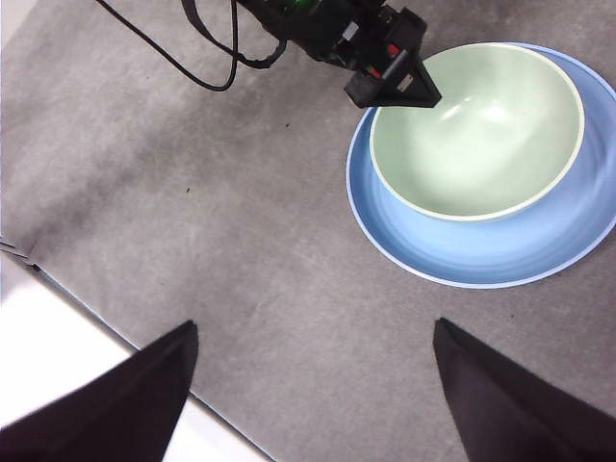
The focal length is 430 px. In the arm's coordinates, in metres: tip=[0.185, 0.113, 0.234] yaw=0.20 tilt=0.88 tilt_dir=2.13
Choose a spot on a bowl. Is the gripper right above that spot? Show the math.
Bowl: at (478, 129)
Spot straight below the gripper: (436, 392)
Offset right in the image ≈ 0.058 m
Offset up in the image ≈ 0.201 m
Image right, in the arm's axes = (cos(yaw), sin(yaw)) = (cos(0.20), sin(0.20)) = (0.980, 0.199)
Image up, in the arm's axes = (-sin(yaw), cos(yaw)) = (-0.199, 0.980)
Move = offset right * image right + offset up * image up = 0.058 * (0.980, 0.199) + 0.201 * (-0.199, 0.980) = (0.017, 0.209) m
Target = tip + move = (0.185, 0.113) + (0.017, 0.209) = (0.202, 0.322) m
Distance to move = sqrt(0.017^2 + 0.209^2) = 0.210 m
Lined up (within 0.02 m)? 0.210 >= 0.02, so no
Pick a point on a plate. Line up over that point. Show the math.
Plate: at (539, 252)
Spot straight below the gripper: (436, 392)
Offset right in the image ≈ 0.083 m
Offset up in the image ≈ 0.090 m
Image right, in the arm's axes = (cos(yaw), sin(yaw)) = (cos(0.20), sin(0.20)) = (0.980, 0.199)
Image up, in the arm's axes = (-sin(yaw), cos(yaw)) = (-0.199, 0.980)
Move = offset right * image right + offset up * image up = 0.083 * (0.980, 0.199) + 0.090 * (-0.199, 0.980) = (0.063, 0.105) m
Target = tip + move = (0.185, 0.113) + (0.063, 0.105) = (0.248, 0.218) m
Distance to move = sqrt(0.063^2 + 0.105^2) = 0.122 m
Lined up already (within 0.02 m)? 0.122 >= 0.02, so no
